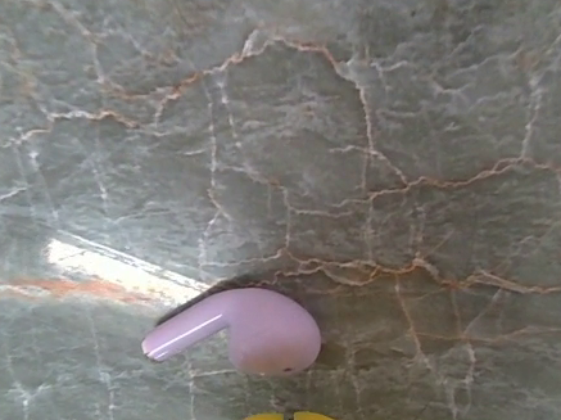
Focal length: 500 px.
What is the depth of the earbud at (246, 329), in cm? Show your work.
Actual size ≈ 2.8 cm
Edges: (170, 319), (320, 339)
Size in the image = √((320 - 170)² + (339 - 319)²) = 151 px
Depth = focal length · actual size / size in the image = 500 · 2.8 / 151 = 9.3 cm
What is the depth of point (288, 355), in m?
0.091
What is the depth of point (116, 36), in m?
0.080
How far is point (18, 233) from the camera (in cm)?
9.5
